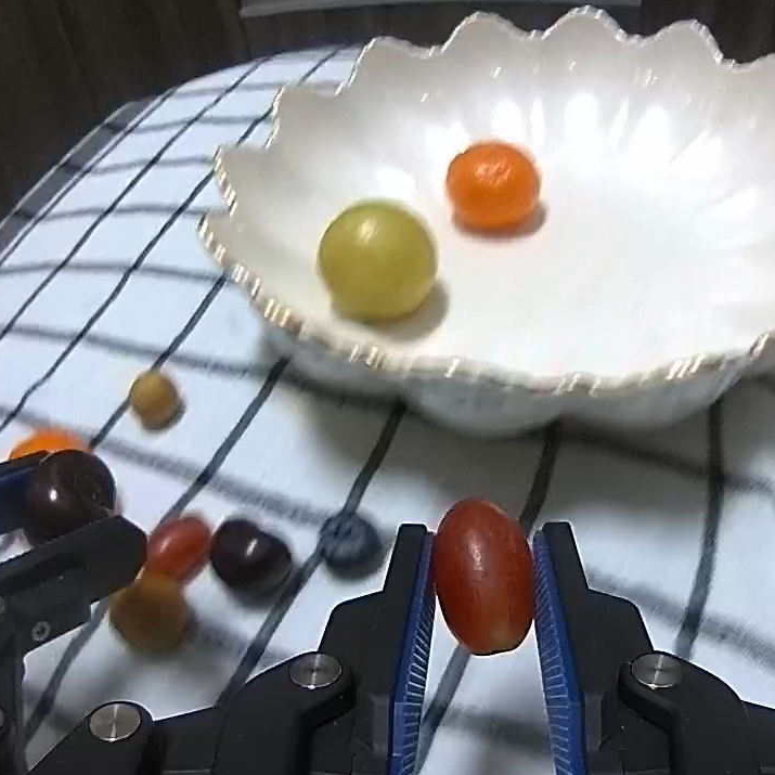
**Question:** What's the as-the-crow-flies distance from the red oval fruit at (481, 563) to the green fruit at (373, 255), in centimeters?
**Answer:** 15.7 centimeters

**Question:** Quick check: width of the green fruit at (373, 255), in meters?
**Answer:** 0.044 meters

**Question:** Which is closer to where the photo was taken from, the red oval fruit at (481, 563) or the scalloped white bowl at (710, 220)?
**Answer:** the red oval fruit

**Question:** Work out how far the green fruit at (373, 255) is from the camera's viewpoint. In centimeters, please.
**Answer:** 24.8 centimeters

